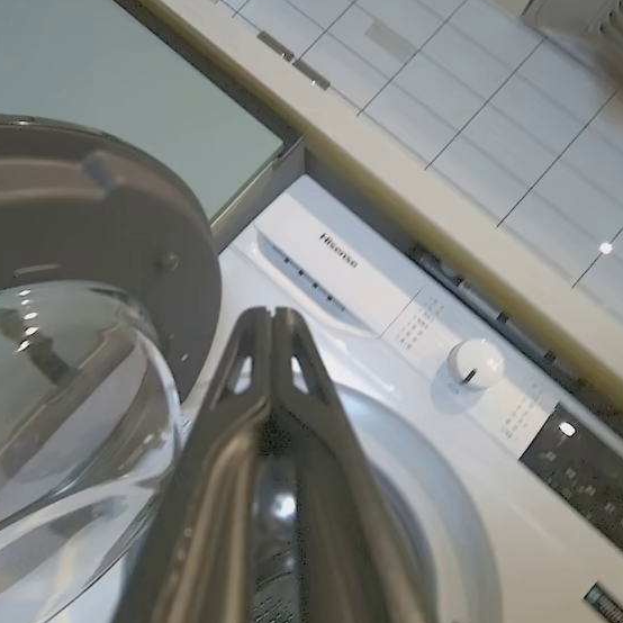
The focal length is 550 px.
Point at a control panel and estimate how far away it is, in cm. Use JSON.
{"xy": [588, 475], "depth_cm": 53.2}
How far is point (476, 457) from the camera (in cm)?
54.8
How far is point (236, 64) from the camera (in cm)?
62.5
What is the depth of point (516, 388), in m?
0.560
